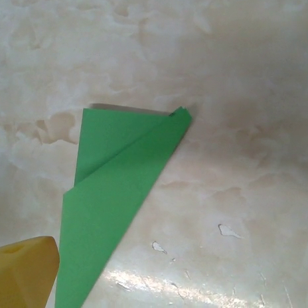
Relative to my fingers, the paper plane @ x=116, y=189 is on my left.
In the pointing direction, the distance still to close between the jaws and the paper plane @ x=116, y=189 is 9.3 centimetres.
